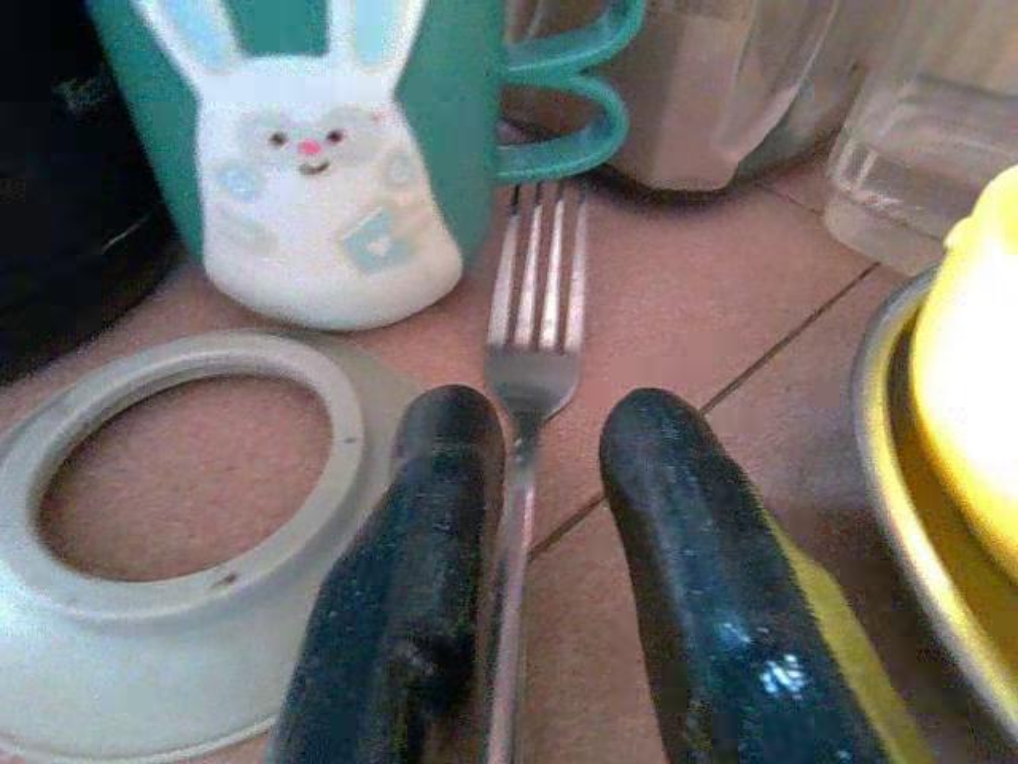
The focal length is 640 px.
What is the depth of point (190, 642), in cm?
10.6
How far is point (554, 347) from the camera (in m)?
0.164
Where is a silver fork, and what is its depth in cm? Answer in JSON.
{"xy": [532, 366], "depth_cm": 15.9}
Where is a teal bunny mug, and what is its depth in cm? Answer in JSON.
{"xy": [330, 163], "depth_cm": 11.6}
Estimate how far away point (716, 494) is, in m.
0.070
